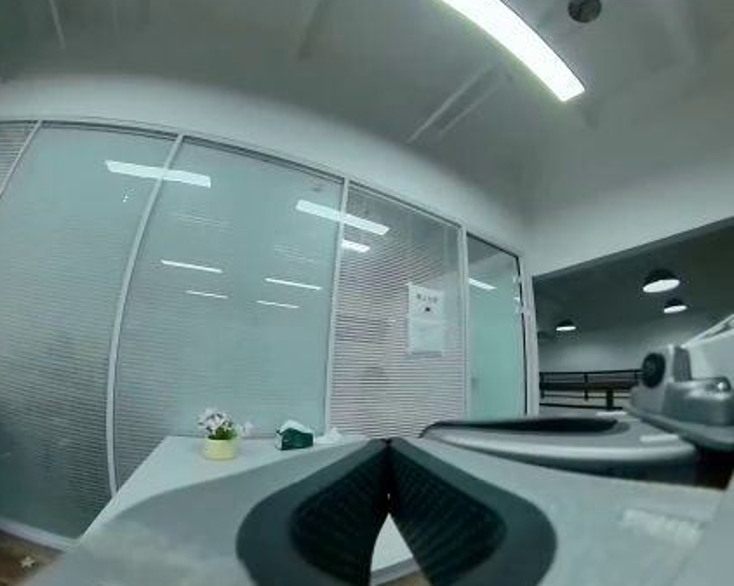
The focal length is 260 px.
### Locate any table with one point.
(192, 466)

